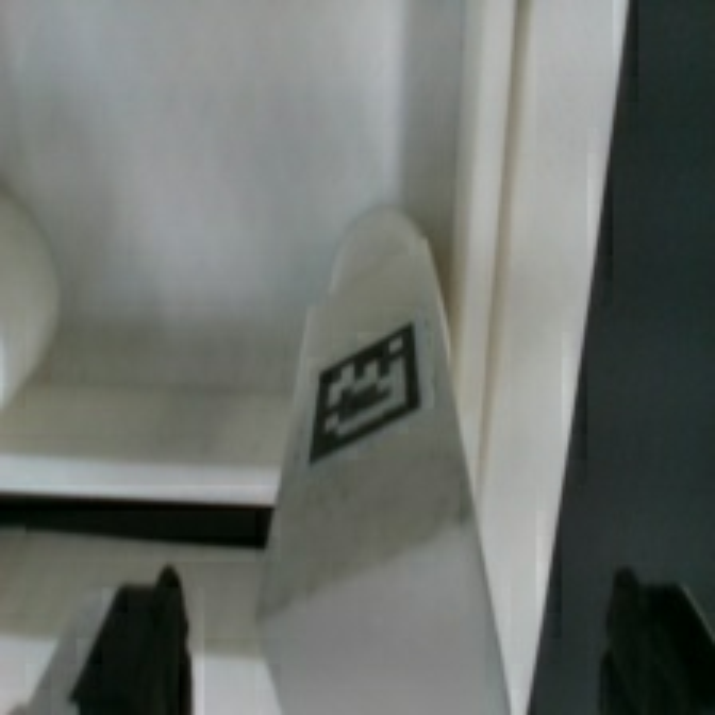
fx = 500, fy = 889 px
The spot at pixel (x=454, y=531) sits 0.062 meters from the camera.
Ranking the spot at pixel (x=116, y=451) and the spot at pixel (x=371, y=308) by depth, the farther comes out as the spot at pixel (x=116, y=451).
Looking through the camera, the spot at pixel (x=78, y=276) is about 0.148 meters away.
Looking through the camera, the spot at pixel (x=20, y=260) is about 0.141 meters away.
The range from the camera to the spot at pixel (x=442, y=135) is 0.139 meters.
